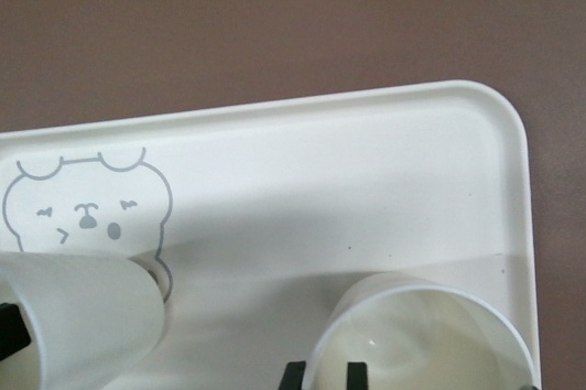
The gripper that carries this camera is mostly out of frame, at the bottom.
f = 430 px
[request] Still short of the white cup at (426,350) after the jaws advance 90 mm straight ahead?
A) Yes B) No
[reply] B)
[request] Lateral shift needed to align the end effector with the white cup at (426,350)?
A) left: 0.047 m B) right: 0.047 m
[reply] B)
